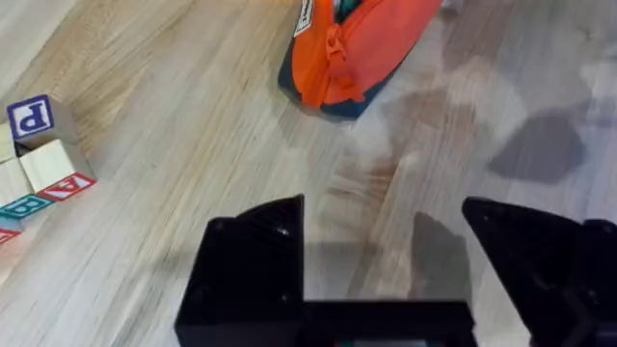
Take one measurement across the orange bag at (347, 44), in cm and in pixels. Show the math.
Physical size ≈ 8.4 cm
Endpoints: (296, 29), (400, 61)
Size in pixels = √((400 − 296)² + (61 − 29)²) = 109 px
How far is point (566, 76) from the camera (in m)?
0.320
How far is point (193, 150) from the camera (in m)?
0.285
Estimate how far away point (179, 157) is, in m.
0.283
